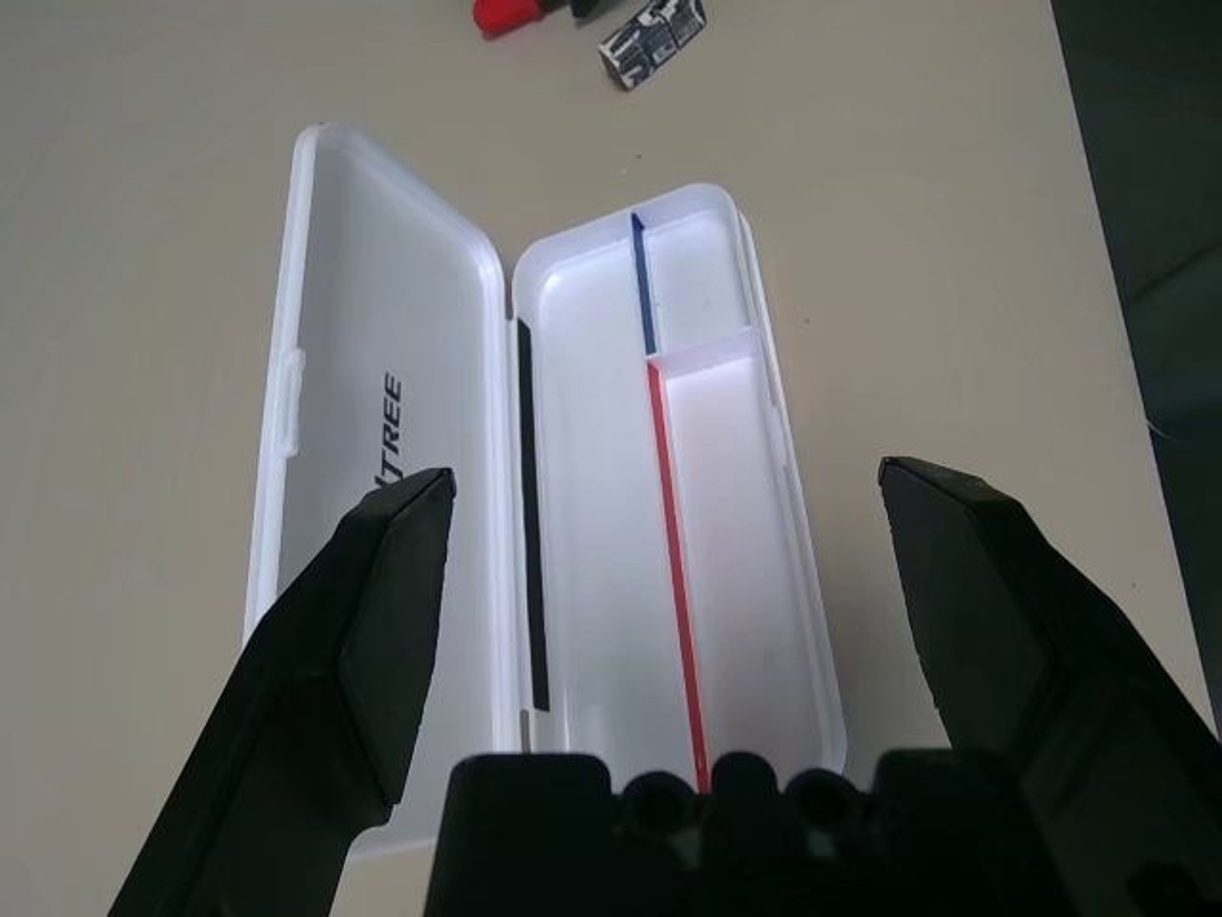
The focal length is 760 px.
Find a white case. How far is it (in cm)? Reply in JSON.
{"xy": [392, 285], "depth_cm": 23.3}
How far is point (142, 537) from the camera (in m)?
0.33
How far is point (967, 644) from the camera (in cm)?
9.2
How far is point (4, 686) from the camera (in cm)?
33.3
